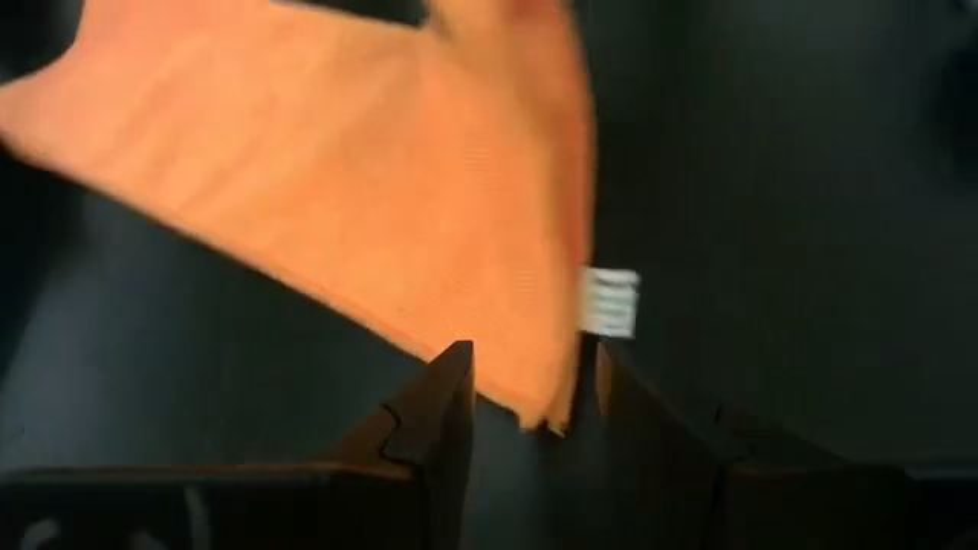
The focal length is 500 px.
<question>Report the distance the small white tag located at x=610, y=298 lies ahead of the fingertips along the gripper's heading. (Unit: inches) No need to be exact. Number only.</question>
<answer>3</answer>
